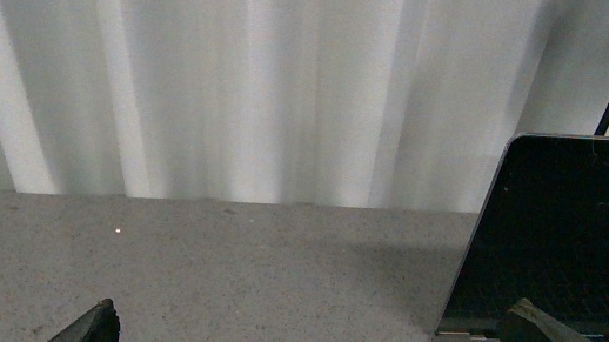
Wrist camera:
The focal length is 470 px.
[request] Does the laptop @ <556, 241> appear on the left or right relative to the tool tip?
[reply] Right
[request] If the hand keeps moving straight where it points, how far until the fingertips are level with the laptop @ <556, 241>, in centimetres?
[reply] Around 22.7 centimetres
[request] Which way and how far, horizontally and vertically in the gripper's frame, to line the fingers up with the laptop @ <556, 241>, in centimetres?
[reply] Right: 21.6 centimetres; down: 12.7 centimetres
